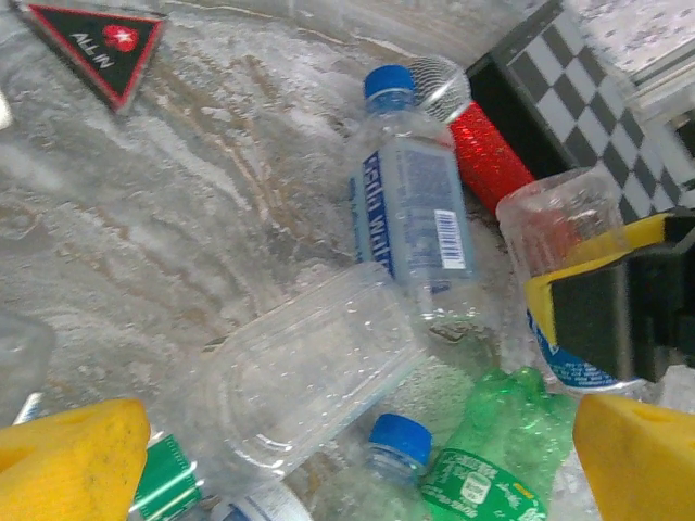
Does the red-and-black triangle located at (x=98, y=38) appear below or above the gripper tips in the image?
Above.
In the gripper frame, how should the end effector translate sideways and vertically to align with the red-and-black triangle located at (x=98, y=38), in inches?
Left 5.1 inches / up 3.2 inches.
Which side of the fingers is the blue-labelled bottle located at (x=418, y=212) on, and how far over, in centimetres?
Right 3.1 centimetres.
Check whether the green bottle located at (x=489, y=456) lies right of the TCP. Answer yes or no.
Yes.
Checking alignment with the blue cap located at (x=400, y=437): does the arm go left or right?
Right.
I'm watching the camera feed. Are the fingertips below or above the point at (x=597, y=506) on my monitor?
Above.
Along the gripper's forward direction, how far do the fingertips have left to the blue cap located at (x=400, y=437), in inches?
3.1 inches.
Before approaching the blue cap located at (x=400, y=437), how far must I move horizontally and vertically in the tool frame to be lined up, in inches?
Right 0.8 inches / down 3.7 inches.
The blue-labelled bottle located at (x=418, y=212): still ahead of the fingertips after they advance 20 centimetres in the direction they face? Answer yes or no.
No.
